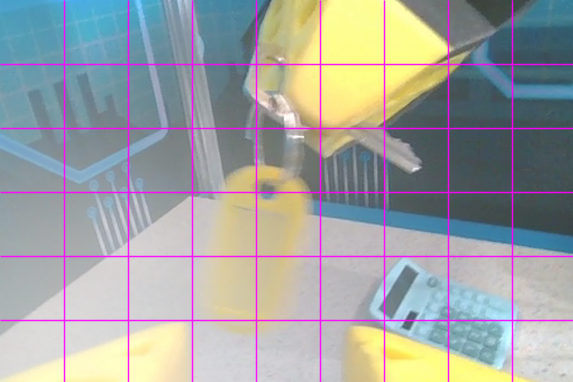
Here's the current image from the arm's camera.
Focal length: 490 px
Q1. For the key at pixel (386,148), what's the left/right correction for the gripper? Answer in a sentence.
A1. To line the gripper up with the key at pixel (386,148), it needs to move 31 mm to the right.

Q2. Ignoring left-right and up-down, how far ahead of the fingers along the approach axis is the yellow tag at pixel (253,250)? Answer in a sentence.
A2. Along where the gripper points, the separation between its tips and the yellow tag at pixel (253,250) is 45 mm.

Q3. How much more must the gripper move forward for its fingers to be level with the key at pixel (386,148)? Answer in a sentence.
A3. Ignoring sideways offset, the key at pixel (386,148) is ahead of the fingertips along the tool axis by 51 mm.

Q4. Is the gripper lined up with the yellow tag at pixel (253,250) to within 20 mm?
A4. Yes.

